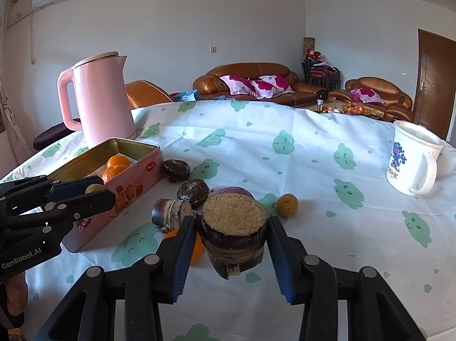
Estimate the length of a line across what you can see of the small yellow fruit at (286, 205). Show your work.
Physical size ≈ 2.7 cm
Opposite edges: (278, 197), (295, 214)
Size in pixels = √((295 − 278)² + (214 − 197)²) = 24 px
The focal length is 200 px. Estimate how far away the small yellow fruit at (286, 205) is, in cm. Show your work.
Distance = focal length × physical size ÷ size in pixels = 200 × 2.7 ÷ 24 = 22.5 cm
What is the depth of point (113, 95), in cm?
37.7
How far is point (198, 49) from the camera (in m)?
2.502
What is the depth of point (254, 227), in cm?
10.2
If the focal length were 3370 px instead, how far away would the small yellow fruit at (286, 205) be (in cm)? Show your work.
Distance = focal length × physical size ÷ size in pixels = 3370 × 2.7 ÷ 24 = 379.1 cm
